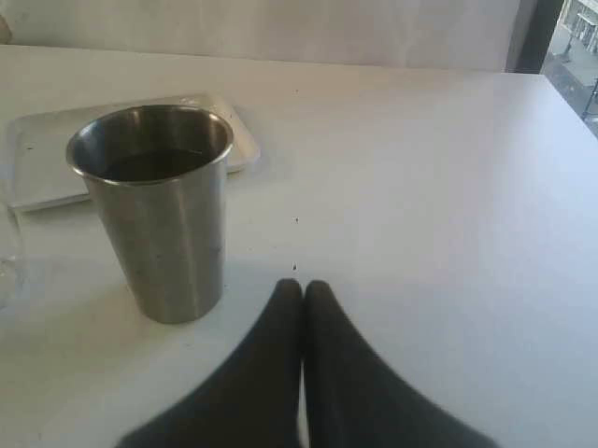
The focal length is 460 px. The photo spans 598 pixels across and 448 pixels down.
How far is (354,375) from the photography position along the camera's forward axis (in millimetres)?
74

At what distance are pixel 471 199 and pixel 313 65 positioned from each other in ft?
1.25

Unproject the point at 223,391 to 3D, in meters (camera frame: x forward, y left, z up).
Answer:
(0.069, 0.011, -0.028)

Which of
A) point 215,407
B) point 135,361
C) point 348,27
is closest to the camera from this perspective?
point 215,407

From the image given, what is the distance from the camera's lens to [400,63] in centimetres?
70.6

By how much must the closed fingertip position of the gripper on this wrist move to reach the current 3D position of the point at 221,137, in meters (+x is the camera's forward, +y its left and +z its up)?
(0.156, 0.047, 0.073)

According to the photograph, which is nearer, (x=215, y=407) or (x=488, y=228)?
(x=215, y=407)

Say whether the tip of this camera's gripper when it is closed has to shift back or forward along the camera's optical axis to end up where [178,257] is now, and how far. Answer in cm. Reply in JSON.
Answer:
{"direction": "forward", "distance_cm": 14.6}

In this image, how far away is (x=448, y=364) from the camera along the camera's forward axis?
28.6 cm

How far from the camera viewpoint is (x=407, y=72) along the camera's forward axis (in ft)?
2.28

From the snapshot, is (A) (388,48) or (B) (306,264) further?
(A) (388,48)

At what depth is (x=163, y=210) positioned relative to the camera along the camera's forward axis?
0.779ft

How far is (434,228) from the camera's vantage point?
396mm

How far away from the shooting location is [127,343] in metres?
0.30

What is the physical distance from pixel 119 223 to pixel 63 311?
11.6 centimetres

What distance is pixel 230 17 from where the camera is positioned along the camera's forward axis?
0.69 meters

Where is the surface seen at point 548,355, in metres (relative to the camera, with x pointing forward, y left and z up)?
(0.293, -0.157, -0.095)

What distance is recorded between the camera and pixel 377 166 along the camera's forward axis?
47.7 centimetres

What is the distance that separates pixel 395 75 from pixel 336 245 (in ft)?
1.32

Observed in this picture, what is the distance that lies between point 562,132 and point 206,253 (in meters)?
0.46

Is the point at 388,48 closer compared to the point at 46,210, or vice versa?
the point at 46,210

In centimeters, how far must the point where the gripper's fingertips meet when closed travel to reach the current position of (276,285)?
22.0

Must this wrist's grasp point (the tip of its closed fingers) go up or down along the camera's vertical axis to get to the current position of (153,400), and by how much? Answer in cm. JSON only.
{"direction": "down", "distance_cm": 7.9}

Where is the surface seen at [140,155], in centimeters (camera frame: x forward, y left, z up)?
(29.0, 9.8, 3.0)

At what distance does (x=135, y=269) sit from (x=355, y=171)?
259mm

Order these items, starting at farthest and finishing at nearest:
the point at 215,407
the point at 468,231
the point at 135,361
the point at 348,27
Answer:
the point at 348,27 → the point at 468,231 → the point at 135,361 → the point at 215,407
